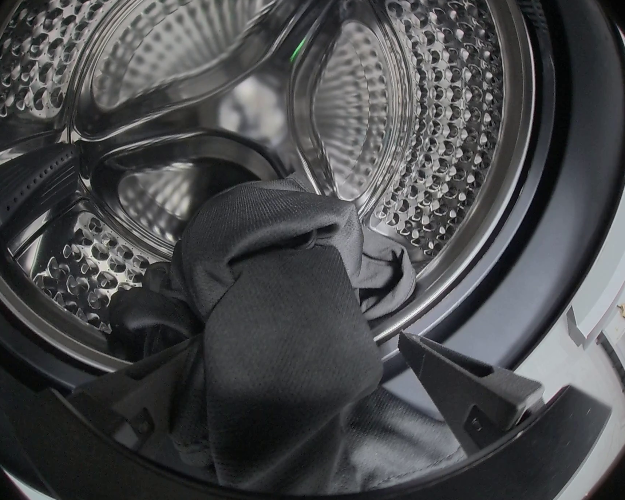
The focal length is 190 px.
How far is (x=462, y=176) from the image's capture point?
0.665 feet

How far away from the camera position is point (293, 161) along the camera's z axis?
0.23m

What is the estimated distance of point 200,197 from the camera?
23.4 centimetres

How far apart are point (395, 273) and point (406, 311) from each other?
3.2 cm

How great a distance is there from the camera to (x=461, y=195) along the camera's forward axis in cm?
20.8

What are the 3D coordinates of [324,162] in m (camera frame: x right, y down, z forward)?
(0.018, -0.123, 0.250)

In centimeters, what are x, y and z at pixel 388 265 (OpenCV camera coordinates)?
(6.2, 1.3, 14.9)

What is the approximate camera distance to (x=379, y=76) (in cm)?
23.2

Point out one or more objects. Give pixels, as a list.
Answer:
- drum (363, 100)
- black garment (277, 326)

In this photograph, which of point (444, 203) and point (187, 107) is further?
point (444, 203)

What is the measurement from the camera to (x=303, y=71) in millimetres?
162

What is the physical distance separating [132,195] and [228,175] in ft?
0.47

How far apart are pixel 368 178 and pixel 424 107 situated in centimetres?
15.3

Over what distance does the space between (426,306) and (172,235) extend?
0.33m

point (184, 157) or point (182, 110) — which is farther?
point (184, 157)

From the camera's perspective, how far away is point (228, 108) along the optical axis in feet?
0.53

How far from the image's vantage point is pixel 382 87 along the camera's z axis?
24.4cm

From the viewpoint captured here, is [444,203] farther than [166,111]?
Yes
